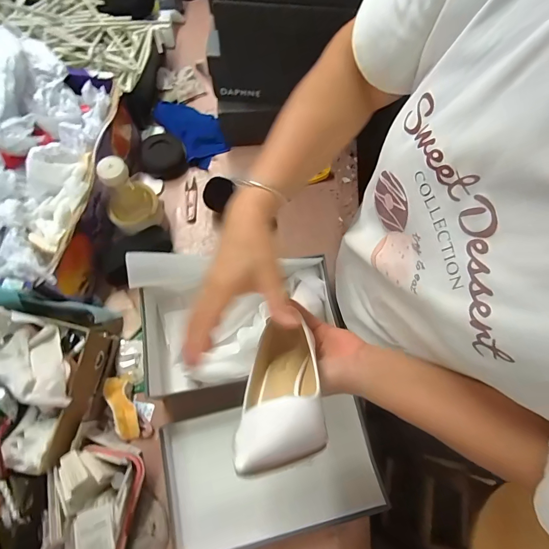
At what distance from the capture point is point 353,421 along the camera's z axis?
23.16 inches

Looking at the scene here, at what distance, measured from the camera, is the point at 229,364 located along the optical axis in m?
0.504

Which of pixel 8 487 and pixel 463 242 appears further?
pixel 8 487

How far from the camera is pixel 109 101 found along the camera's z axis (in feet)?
1.959

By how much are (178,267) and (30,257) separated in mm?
191

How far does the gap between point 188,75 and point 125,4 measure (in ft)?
0.587

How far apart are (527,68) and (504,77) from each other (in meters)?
0.012

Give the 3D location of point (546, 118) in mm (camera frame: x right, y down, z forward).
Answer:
(142, -81, 184)

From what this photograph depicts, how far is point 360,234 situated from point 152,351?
1.129ft

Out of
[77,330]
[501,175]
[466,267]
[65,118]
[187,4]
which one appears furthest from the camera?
[187,4]

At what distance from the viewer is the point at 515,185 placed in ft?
0.667

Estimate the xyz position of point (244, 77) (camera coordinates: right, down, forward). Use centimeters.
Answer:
(-5.4, -34.8, 62.5)

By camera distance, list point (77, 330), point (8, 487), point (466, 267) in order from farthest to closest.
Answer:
point (77, 330) → point (8, 487) → point (466, 267)

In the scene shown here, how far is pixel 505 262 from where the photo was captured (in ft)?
0.726

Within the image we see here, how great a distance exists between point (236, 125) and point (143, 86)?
206 millimetres

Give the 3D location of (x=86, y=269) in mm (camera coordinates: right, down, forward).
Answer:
(-310, -8, 582)

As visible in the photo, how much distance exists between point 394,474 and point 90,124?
1.272 meters

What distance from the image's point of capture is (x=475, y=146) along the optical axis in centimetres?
22.0

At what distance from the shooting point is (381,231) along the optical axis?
13.40 inches

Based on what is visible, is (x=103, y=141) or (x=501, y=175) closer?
(x=501, y=175)

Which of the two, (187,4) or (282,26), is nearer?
(282,26)

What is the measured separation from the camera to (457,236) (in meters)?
0.248

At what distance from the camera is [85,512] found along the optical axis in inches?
17.82
